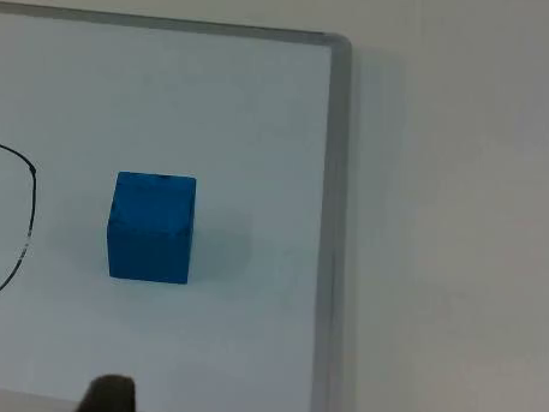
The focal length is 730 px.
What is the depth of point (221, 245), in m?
0.491
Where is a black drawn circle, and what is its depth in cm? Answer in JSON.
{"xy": [33, 172], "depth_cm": 53.7}
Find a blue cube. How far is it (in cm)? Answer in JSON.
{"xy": [153, 206], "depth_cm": 44.4}
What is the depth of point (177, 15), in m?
0.679
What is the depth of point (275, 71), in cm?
61.3
